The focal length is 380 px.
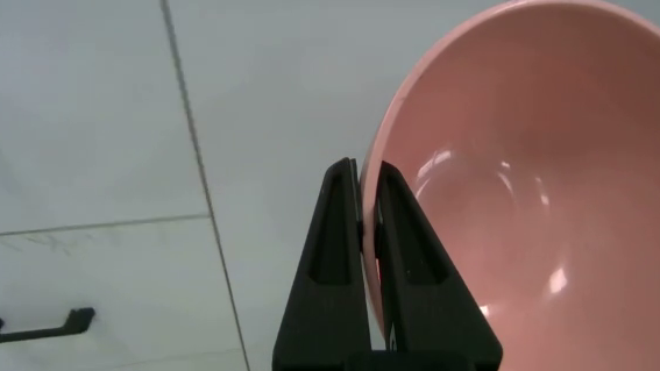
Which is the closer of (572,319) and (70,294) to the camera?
(572,319)

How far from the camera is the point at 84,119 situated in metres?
0.25

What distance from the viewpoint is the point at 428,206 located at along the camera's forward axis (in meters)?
0.16

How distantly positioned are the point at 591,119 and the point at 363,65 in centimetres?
14.5

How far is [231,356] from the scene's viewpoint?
435mm

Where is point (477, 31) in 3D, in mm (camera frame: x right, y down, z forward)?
(47, -48, 120)

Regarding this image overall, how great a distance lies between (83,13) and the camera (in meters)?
0.22

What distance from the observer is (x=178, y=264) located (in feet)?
1.12

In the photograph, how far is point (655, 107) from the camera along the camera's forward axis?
137 mm

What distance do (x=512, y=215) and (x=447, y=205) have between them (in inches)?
1.26

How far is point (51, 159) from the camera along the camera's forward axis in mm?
268

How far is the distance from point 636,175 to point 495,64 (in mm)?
78

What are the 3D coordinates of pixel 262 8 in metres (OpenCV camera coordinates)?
(-0.039, -0.104, 0.228)

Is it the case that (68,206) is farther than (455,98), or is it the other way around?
(68,206)

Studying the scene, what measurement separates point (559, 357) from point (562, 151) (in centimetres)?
8.5

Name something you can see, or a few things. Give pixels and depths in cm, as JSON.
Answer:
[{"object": "bowl", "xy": [547, 180], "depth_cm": 16.6}]

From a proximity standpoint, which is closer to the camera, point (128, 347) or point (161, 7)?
point (161, 7)

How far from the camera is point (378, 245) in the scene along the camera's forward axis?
94mm
